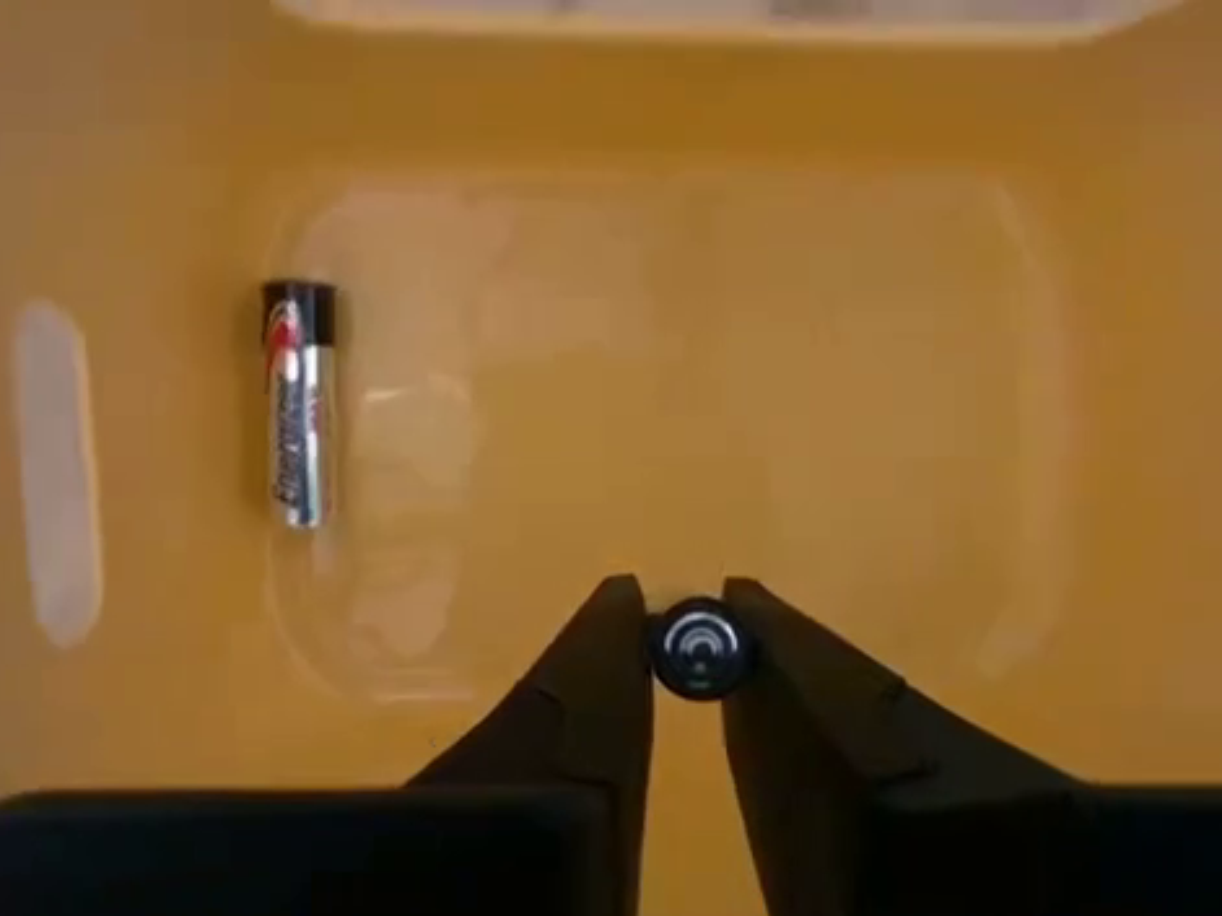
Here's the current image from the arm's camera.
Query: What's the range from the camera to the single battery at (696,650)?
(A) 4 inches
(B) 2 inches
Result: A
